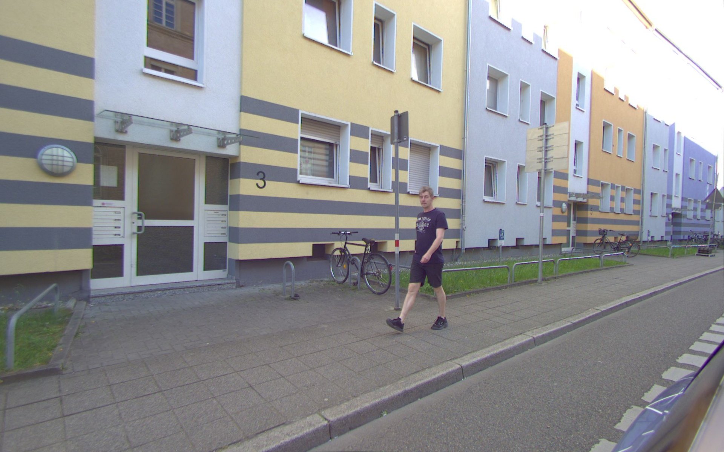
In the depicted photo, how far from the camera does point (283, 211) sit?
7.12 m

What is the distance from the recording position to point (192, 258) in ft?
20.9

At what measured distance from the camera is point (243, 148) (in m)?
6.53

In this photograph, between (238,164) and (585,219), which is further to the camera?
(585,219)

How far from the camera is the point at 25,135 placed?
4630mm

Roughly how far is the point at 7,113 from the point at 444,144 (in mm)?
8840

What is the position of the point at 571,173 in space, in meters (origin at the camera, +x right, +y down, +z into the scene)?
(8.80, -1.91, 15.37)

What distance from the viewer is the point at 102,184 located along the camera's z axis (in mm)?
5585

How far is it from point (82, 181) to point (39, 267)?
3.84 ft

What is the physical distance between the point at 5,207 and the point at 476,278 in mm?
7560

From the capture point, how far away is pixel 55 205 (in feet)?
16.0

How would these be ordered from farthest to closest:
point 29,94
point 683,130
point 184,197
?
1. point 683,130
2. point 184,197
3. point 29,94

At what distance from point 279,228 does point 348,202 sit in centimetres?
177

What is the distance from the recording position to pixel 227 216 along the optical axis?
684cm

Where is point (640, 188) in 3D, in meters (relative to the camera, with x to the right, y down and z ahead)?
(15.65, -1.76, 20.65)

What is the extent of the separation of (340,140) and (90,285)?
17.1 ft

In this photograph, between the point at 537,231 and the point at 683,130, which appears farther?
the point at 683,130

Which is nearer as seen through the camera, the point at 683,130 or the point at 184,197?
the point at 184,197

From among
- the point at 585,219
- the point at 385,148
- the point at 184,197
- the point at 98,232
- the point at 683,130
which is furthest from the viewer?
the point at 683,130

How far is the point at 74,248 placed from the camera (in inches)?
197

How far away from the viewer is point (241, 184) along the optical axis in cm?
652

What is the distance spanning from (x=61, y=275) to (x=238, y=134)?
3024 millimetres

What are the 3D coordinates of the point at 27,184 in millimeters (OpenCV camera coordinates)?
(-4133, -445, 4693)
